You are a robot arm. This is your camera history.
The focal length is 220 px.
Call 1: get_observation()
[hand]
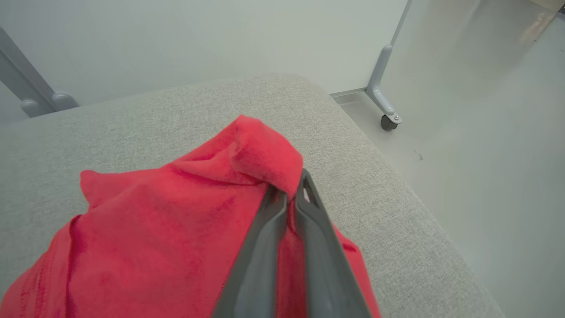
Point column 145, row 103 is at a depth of 293 mm.
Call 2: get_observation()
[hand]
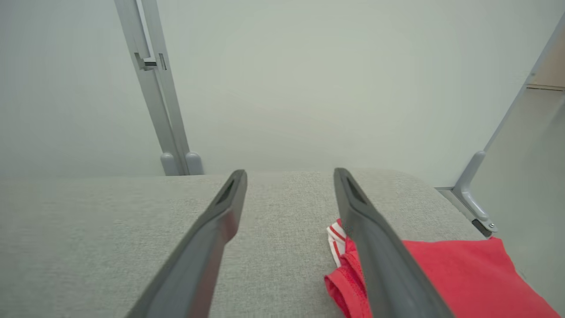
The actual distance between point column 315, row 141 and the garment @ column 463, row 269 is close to 471 mm.
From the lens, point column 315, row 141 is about 638 mm away.
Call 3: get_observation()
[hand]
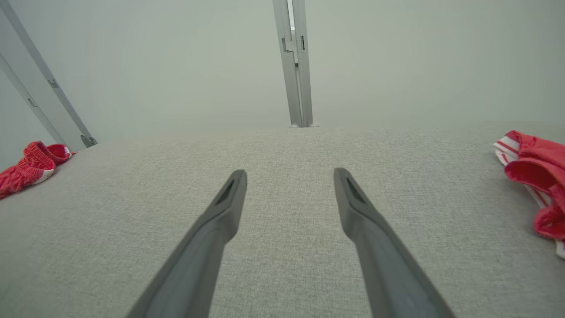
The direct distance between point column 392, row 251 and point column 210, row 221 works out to 60 mm.
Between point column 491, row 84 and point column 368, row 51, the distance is 328 mm.
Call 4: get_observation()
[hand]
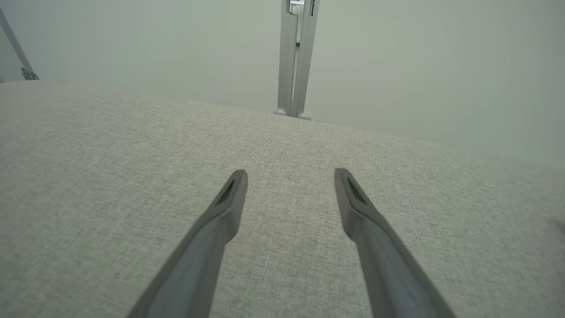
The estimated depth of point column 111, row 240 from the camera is 129 mm.
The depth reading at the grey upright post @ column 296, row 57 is 524 mm.
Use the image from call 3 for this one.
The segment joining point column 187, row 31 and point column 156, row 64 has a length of 175 mm.
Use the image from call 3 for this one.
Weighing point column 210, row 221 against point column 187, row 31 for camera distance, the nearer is point column 210, row 221.
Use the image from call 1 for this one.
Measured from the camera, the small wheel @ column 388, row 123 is 747 mm away.
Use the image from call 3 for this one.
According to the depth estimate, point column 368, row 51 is 573 mm from the camera.
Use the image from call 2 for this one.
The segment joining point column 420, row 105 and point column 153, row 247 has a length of 684 mm.
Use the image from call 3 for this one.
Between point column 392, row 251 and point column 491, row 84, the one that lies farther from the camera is point column 491, row 84.
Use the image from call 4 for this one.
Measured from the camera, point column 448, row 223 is 161 mm away.
